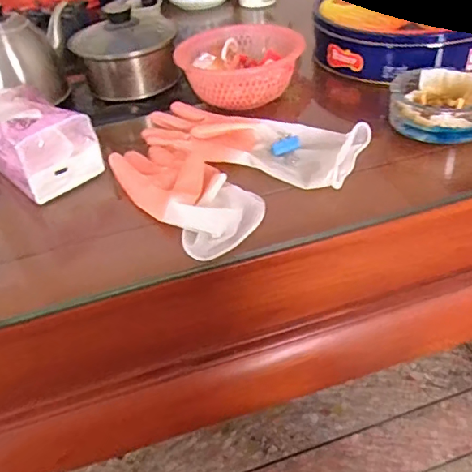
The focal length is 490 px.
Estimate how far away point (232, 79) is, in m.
0.670
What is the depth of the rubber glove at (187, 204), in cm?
54.1
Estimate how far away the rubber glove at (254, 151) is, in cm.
60.9
